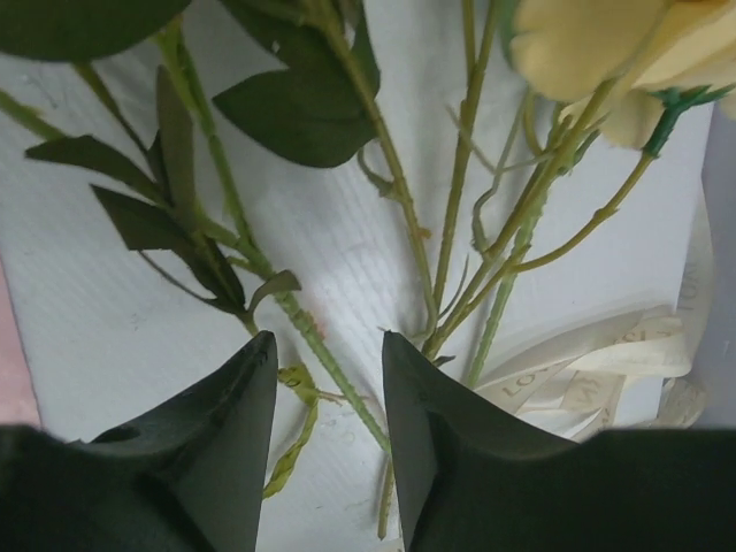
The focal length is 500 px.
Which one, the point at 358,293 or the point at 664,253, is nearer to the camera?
the point at 358,293

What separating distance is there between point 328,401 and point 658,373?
16.6 cm

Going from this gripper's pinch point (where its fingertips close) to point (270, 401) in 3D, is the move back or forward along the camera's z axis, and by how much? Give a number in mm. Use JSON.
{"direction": "back", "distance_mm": 22}

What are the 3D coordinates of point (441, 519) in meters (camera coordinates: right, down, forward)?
(0.010, 0.034, 0.070)

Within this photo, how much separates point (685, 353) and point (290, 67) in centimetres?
24.5

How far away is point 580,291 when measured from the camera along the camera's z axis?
23.4 centimetres

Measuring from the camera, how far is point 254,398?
0.101 m

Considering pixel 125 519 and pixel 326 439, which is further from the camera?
pixel 326 439

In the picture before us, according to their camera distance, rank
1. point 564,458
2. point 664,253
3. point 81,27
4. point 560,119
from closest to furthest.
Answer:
point 564,458, point 81,27, point 560,119, point 664,253

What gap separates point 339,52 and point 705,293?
288mm

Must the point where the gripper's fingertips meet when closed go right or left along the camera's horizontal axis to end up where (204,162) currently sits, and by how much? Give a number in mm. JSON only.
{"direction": "left", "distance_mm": 35}

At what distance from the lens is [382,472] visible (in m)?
0.294

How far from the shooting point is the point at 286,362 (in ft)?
0.679

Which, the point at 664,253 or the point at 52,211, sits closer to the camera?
the point at 52,211

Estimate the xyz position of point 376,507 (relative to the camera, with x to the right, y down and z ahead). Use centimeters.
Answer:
(0.5, 15.0, 32.1)

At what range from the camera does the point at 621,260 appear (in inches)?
8.97

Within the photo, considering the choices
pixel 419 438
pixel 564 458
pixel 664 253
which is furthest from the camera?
pixel 664 253

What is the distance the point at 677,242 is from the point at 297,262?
0.172 metres

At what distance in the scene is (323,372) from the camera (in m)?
0.219

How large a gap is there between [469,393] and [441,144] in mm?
92

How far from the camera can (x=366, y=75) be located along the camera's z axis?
0.116 m

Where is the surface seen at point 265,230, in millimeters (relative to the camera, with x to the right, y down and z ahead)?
(-35, -15, 165)

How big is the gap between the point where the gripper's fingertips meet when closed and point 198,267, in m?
0.044

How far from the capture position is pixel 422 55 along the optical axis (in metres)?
0.142

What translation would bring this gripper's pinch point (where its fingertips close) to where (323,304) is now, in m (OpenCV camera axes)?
(-0.006, -0.008, 0.045)

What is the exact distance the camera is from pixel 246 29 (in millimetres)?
97

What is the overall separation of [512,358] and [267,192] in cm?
15.6
